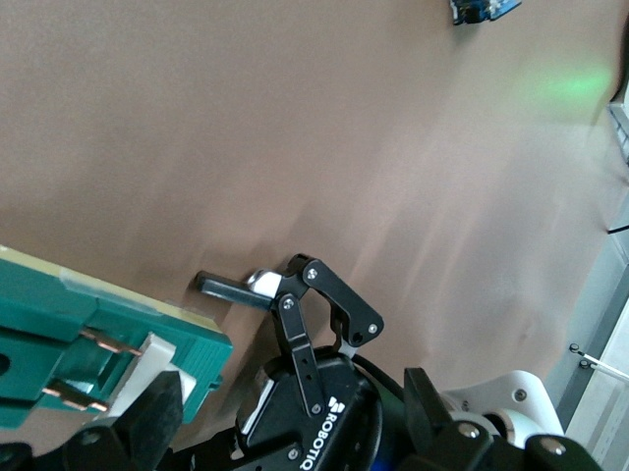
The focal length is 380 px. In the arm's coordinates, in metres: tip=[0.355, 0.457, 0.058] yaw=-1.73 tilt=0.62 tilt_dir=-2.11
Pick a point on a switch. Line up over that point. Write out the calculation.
Switch: at (108, 338)
Going straight down, the gripper lands at: (233, 313)
Offset right in the image ≈ -0.062 m
Offset up in the image ≈ 0.029 m, ignoring height (the point only appears below the landing spot because of the viewpoint)
Image right, in the arm's axes = (cos(yaw), sin(yaw)) = (cos(-1.73), sin(-1.73)) = (-0.159, -0.987)
Image up, in the arm's axes = (-sin(yaw), cos(yaw)) = (0.987, -0.159)
Move = offset right × image right + offset up × image up = -0.062 × (-0.159, -0.987) + 0.029 × (0.987, -0.159) = (0.038, 0.057) m
Target = tip + move = (0.355, 0.457) + (0.038, 0.057) = (0.393, 0.514) m
Distance to move = √(0.038² + 0.057²) = 0.069 m
Lined up already (within 0.02 m)? 0.069 ≥ 0.02, so no
